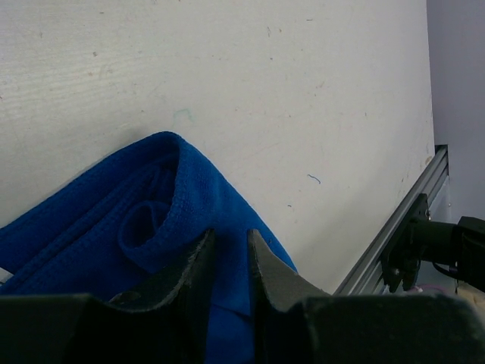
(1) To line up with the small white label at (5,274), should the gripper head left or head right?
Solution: Left
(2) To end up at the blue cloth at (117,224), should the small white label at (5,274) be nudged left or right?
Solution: Right
